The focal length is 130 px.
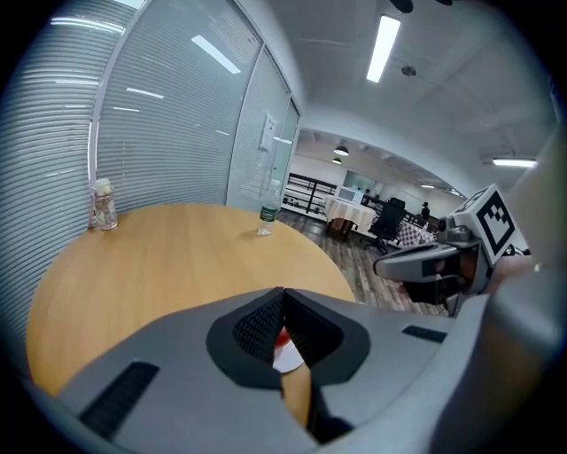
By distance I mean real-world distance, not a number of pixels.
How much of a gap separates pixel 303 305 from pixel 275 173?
2508 millimetres

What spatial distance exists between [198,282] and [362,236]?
140.75 inches

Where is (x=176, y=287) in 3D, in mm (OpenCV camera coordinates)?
(-240, 138, 237)

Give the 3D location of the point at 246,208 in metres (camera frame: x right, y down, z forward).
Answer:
(-0.513, -0.241, 1.797)

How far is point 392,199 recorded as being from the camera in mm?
2400

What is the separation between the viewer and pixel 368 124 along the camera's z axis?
229.2cm

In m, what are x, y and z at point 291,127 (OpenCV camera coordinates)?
(0.162, -2.005, 2.339)

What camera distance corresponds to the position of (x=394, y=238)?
7.251 ft

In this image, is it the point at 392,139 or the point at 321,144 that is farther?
the point at 321,144

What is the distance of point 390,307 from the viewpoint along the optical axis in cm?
116.3

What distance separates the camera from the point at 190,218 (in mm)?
527

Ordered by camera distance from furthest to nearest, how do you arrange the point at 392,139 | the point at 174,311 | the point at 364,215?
the point at 392,139
the point at 364,215
the point at 174,311

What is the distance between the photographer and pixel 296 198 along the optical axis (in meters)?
3.585

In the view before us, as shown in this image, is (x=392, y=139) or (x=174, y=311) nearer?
(x=174, y=311)

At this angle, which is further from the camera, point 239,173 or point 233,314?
point 239,173

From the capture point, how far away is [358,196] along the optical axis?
218.6 centimetres

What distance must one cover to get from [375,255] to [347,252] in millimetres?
678

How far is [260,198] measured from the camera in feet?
7.041

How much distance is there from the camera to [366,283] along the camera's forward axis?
1512 mm

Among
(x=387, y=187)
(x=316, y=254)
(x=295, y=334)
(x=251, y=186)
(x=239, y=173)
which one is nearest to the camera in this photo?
(x=295, y=334)

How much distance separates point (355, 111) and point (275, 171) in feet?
7.961

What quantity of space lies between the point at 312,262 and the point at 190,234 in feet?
1.470

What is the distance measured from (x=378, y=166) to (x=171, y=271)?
17.164ft
